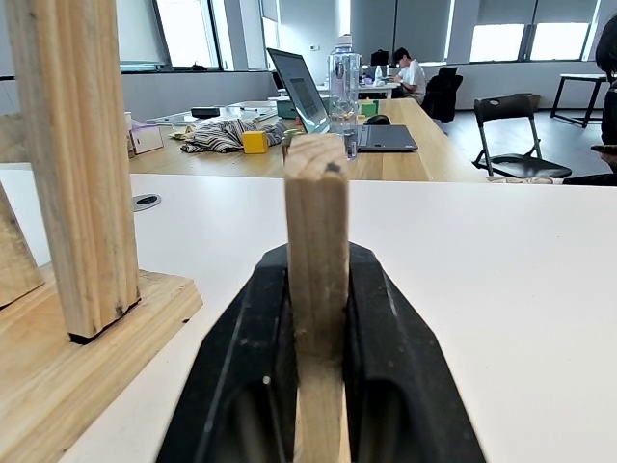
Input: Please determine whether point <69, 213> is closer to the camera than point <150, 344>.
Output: Yes.
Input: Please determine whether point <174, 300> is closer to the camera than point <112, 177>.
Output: No.
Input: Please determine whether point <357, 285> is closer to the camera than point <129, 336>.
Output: Yes.
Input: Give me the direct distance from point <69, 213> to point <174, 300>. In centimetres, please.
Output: 8.0 cm.
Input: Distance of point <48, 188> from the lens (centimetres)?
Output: 13.4 cm.
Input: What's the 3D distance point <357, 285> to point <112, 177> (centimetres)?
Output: 14.6 cm.
